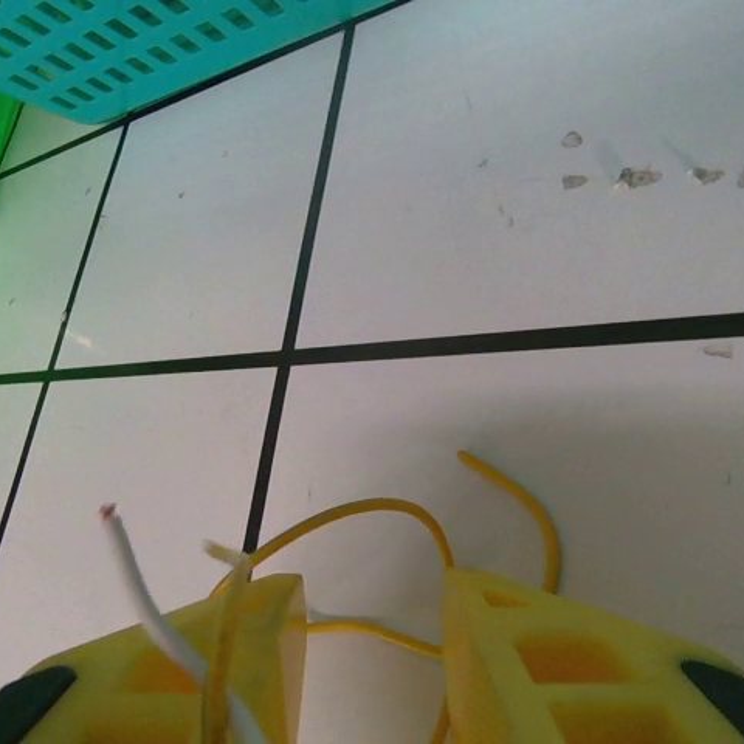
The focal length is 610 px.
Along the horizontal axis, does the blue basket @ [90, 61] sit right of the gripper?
no
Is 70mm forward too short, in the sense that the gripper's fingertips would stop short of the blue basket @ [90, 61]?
yes
